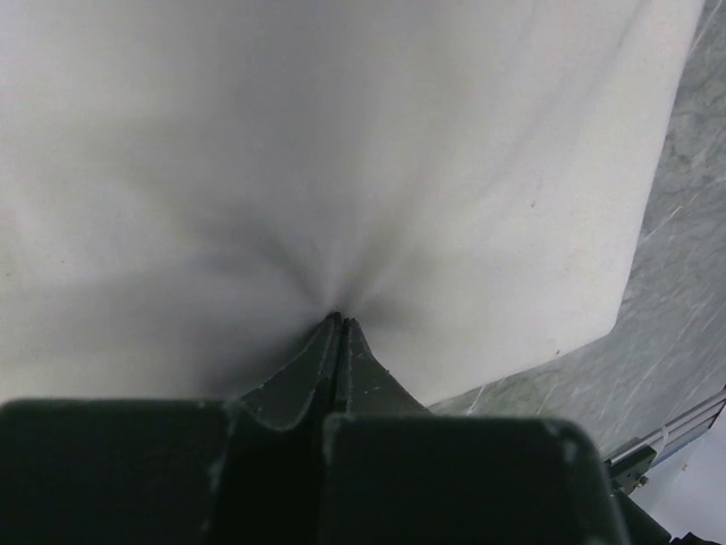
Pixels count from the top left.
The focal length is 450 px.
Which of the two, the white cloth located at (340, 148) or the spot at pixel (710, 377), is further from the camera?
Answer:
spot at pixel (710, 377)
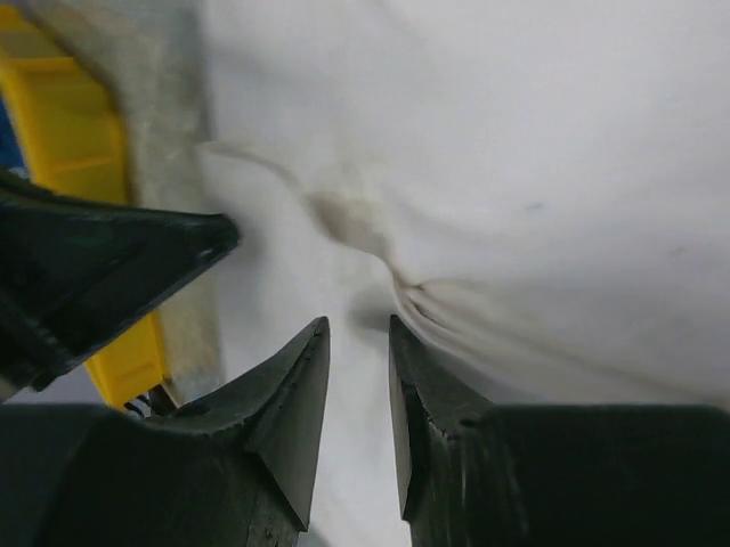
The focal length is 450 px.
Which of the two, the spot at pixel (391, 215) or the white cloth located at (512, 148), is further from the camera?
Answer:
spot at pixel (391, 215)
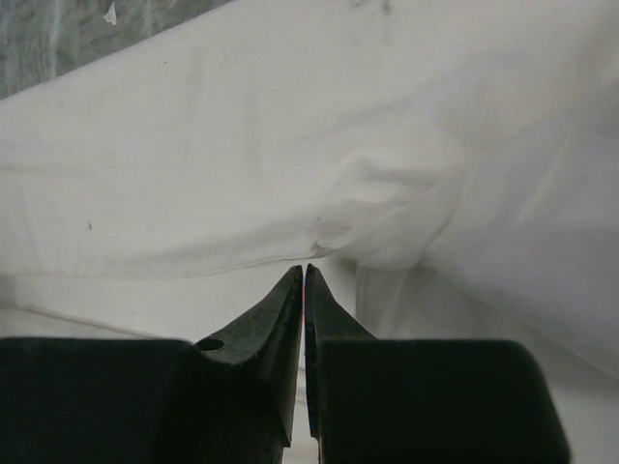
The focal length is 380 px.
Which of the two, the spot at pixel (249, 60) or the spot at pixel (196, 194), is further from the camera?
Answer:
spot at pixel (196, 194)
